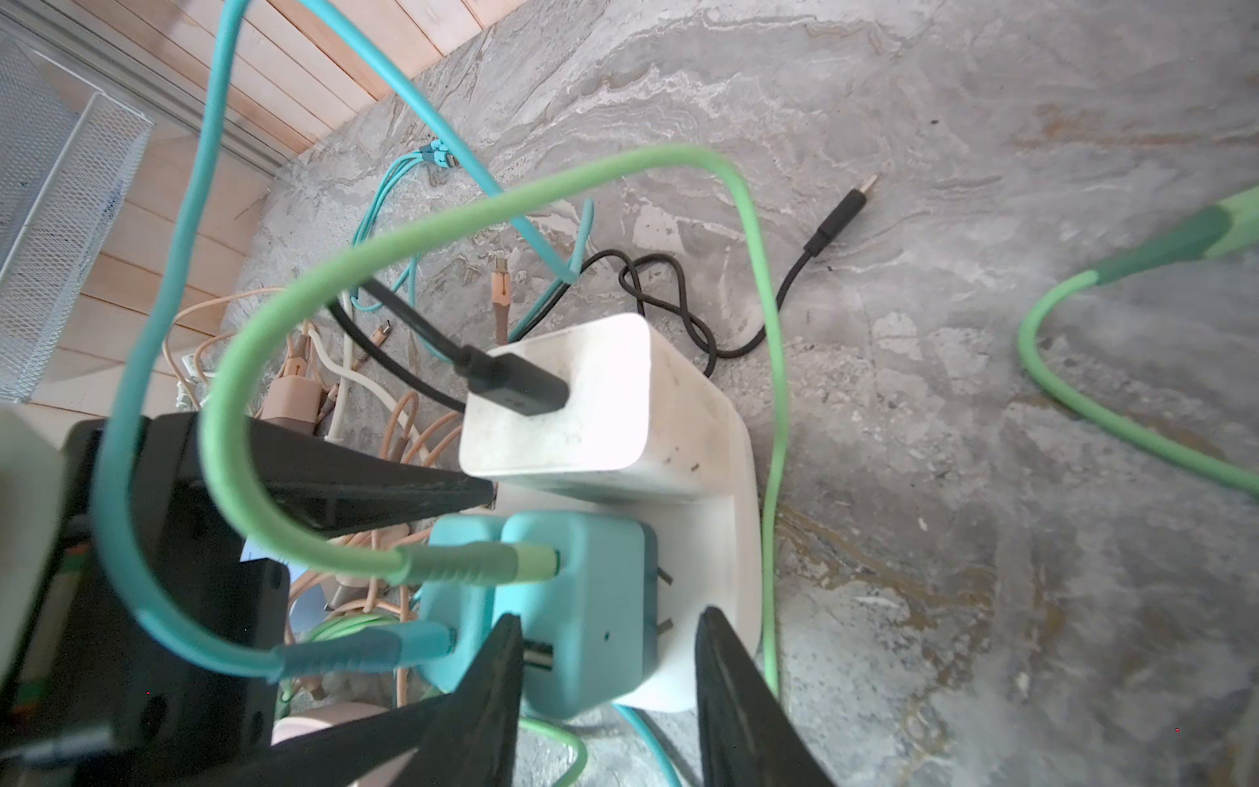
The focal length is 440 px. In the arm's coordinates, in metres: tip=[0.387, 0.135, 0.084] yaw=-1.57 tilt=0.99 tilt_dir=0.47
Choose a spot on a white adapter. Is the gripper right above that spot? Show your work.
White adapter: at (585, 408)
Spot straight below the gripper: (596, 634)
Error right in the picture ≈ 0.007 m, ignoring height (the point only appears left of the landing spot because of the viewpoint)
Error up in the picture ≈ 0.043 m
Picture right, in the arm's axes = (cos(yaw), sin(yaw)) = (cos(-1.57), sin(-1.57)) = (0.001, -1.000)
Picture up, in the arm's axes = (-sin(yaw), cos(yaw)) = (1.000, 0.001)
Move = error right × picture right + error up × picture up = 0.007 × (0.001, -1.000) + 0.043 × (1.000, 0.001) = (0.043, -0.007) m
New position = tip + move = (0.387, 0.135) + (0.043, -0.007) = (0.430, 0.128) m
Distance to move = √(0.043² + (-0.007)²) = 0.044 m
Lined up (within 0.02 m)? 0.044 ≥ 0.02, so no
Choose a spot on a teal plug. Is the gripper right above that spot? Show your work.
Teal plug: at (585, 614)
Spot straight below the gripper: (596, 634)
Error right in the picture ≈ -0.001 m
Error up in the picture ≈ 0.004 m
Picture right, in the arm's axes = (cos(yaw), sin(yaw)) = (cos(-1.57), sin(-1.57)) = (0.001, -1.000)
Picture up, in the arm's axes = (-sin(yaw), cos(yaw)) = (1.000, 0.001)
Move = error right × picture right + error up × picture up = -0.001 × (0.001, -1.000) + 0.004 × (1.000, 0.001) = (0.004, 0.001) m
New position = tip + move = (0.387, 0.135) + (0.004, 0.001) = (0.391, 0.136) m
Distance to move = √(0.004² + 0.001²) = 0.004 m
Lined up (within 0.02 m)? 0.004 < 0.02, so yes
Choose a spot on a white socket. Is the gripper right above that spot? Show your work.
White socket: at (722, 545)
Spot straight below the gripper: (596, 634)
Error right in the picture ≈ 0.017 m
Error up in the picture ≈ 0.018 m
Picture right, in the arm's axes = (cos(yaw), sin(yaw)) = (cos(-1.57), sin(-1.57)) = (0.001, -1.000)
Picture up, in the arm's axes = (-sin(yaw), cos(yaw)) = (1.000, 0.001)
Move = error right × picture right + error up × picture up = 0.017 × (0.001, -1.000) + 0.018 × (1.000, 0.001) = (0.018, -0.017) m
New position = tip + move = (0.387, 0.135) + (0.018, -0.017) = (0.405, 0.118) m
Distance to move = √(0.018² + (-0.017)²) = 0.025 m
Lined up (within 0.02 m)? 0.025 ≥ 0.02, so no
